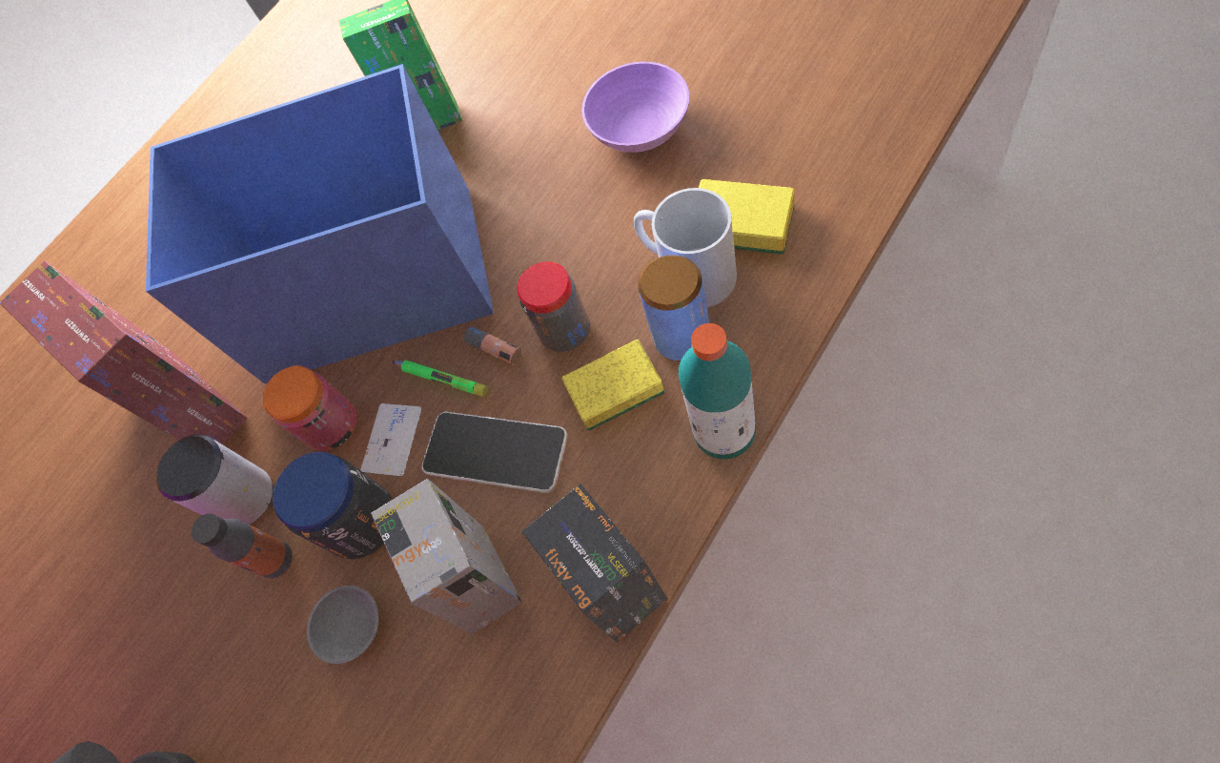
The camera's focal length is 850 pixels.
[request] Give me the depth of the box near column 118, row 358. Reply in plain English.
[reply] That's 33.3 inches.
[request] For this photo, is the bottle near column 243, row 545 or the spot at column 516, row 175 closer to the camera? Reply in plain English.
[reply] Looks like the bottle near column 243, row 545.
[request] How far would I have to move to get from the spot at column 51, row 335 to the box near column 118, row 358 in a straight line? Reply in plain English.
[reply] Around 3.1 inches.
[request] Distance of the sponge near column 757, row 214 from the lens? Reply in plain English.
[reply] Approximately 38.6 inches.
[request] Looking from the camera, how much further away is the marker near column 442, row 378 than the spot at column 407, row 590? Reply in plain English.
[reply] Around 10.3 inches, I think.
